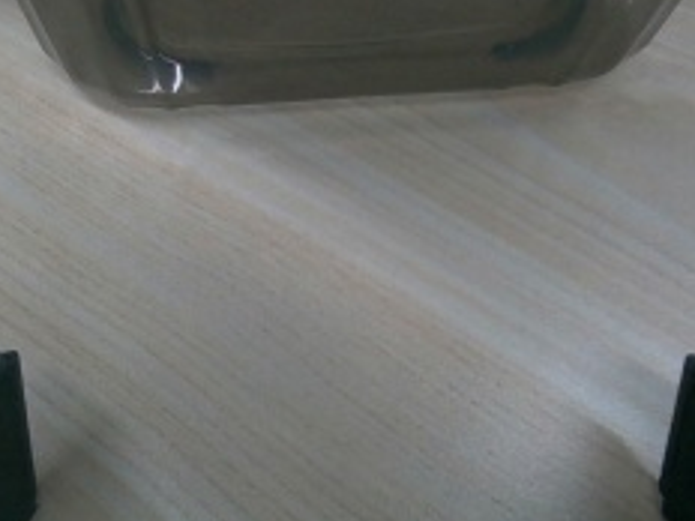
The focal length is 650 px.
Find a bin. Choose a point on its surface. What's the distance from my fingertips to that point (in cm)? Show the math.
Where the fingertips would meet: at (338, 370), depth ≈ 11.2 cm
Bin: at (343, 34), depth ≈ 11.2 cm
Ahead = object depth - fingertip depth = 11.2 - 11.2 = 0.0 cm
Right of the fingertips ≈ 0.1 cm
Down from the fingertips ≈ -5.8 cm
Straight-line distance = sqrt(ahead^2 + right^2 + down^2) = sqrt(0.0^2 + 0.1^2 + (-5.8)^2) = 5.8 cm
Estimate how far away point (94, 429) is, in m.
0.10
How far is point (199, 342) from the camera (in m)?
0.11
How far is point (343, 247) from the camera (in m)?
0.12
